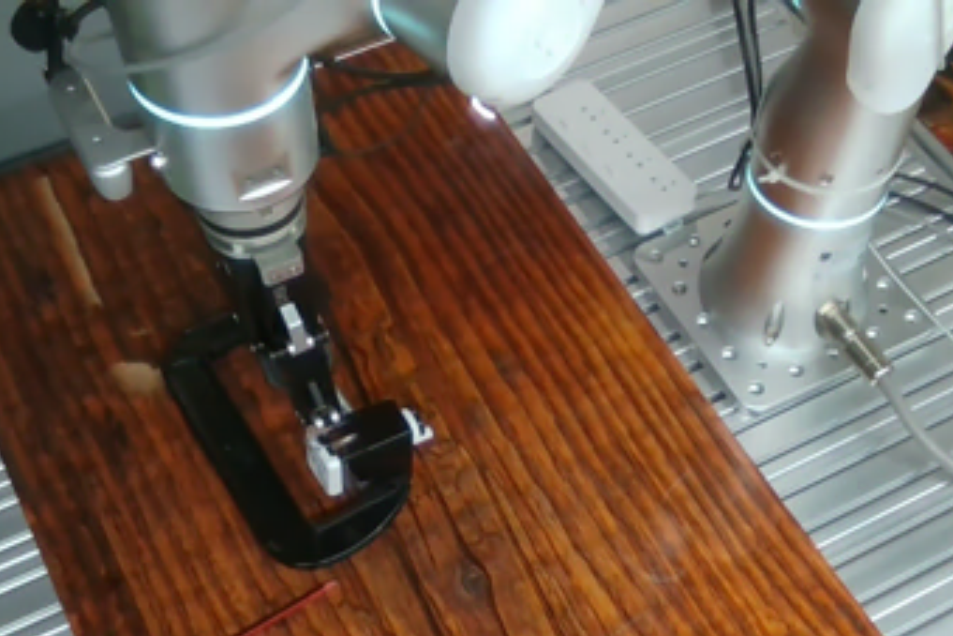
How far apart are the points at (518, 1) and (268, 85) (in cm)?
15.2
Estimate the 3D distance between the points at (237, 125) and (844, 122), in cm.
51.2
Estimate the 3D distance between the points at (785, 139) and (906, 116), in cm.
9.4
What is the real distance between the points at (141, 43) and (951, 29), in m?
0.60
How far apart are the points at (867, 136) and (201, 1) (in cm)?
57.9
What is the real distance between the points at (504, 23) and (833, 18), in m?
0.40
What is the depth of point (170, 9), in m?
0.64
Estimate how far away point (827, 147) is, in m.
1.03
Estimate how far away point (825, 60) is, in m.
0.98
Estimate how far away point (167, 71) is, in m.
0.68
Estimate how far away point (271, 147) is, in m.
0.74
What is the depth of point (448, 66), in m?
0.67
